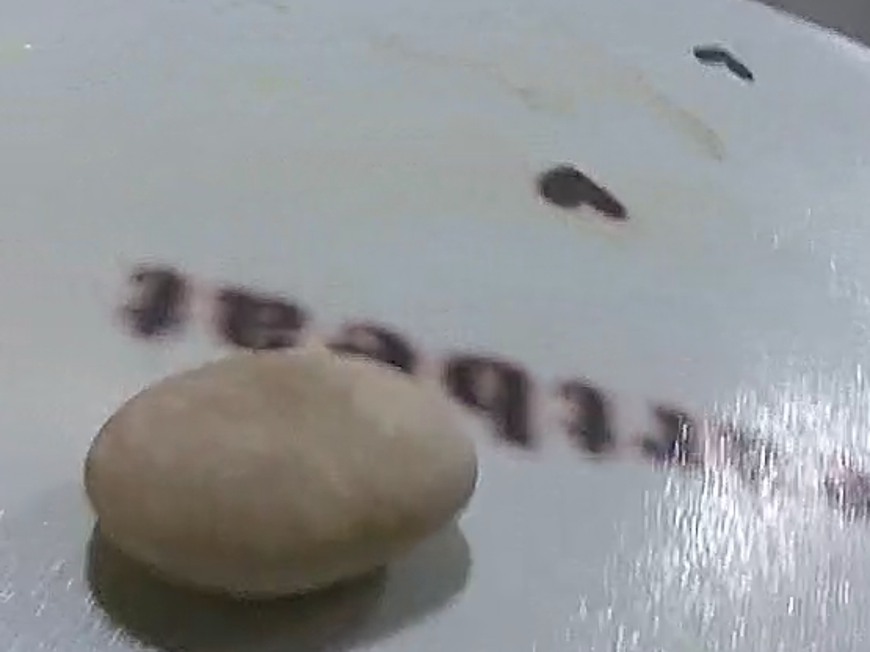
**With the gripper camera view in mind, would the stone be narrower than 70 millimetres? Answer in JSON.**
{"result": true}

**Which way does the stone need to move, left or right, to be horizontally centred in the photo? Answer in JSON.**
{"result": "right"}

